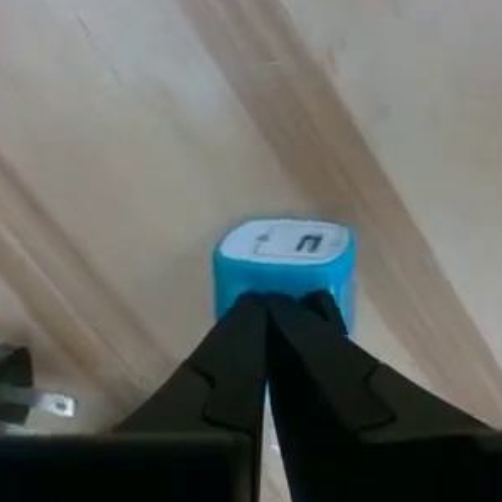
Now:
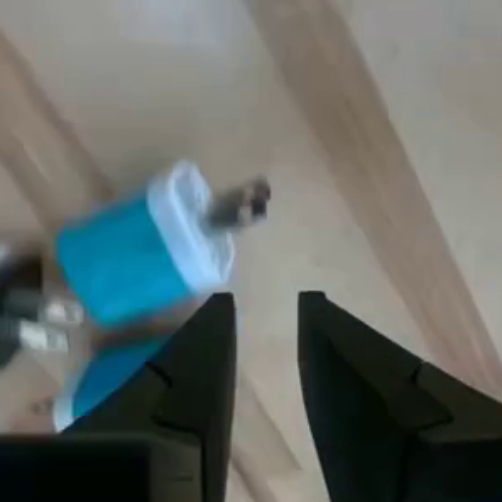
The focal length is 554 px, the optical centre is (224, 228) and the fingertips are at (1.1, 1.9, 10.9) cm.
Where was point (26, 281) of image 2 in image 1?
[14, 375]
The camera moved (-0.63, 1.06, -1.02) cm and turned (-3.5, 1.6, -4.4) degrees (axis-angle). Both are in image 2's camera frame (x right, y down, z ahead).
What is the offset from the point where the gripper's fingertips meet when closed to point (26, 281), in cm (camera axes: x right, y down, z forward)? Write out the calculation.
Same point in image 1: (14, 375)
Lens distortion: small
With the camera's turn undone = (14, 375) rotated by (3.5, -1.6, 4.4) degrees = (-10, 324)
Disparity in y = 324 - 281 = 43 px
Pixels from centre = 324 - 228 = 96 px
Depth = (focal length * move down - pixels from centre * move ahead) / disparity = (554 * 1.06 - 96 * (-1.02)) / 43 = (587.24 - (-97.92)) / 43 = 685.16 / 43 = 15.9 cm
Right of the camera = (x - centre x) * depth / focal length = (26 - 224) * 15.9 / 554 = -5.7 cm
Down from the camera = (y - centre y) * depth / focal length = (281 - 228) * 15.9 / 554 = 1.5 cm
From the fingertips = (right, down, depth) - fingertips = (-5.7, 1.5, 15.9) - (1.1, 1.9, 10.9) = (-6.8, -0.4, 5.0) cm
If I closed now, would that point be between the fingertips? no
